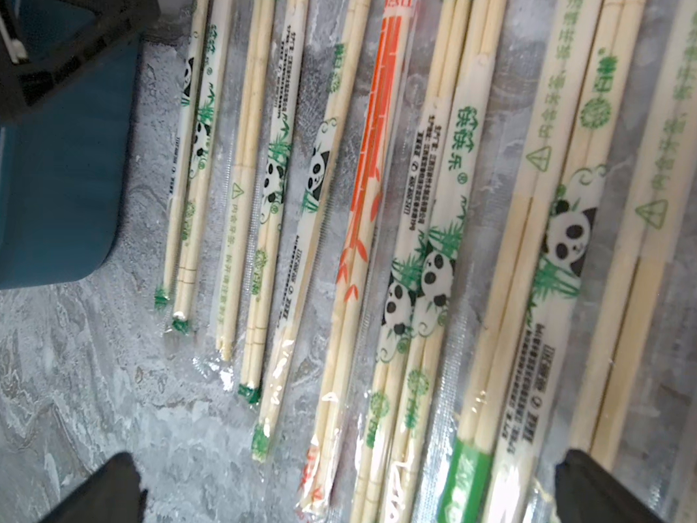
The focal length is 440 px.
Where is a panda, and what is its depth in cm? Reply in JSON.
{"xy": [570, 224], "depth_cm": 12.3}
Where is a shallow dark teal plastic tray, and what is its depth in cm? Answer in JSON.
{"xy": [14, 194], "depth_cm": 19.7}
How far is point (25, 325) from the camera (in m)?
0.32
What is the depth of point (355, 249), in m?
0.16
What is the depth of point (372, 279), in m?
0.16
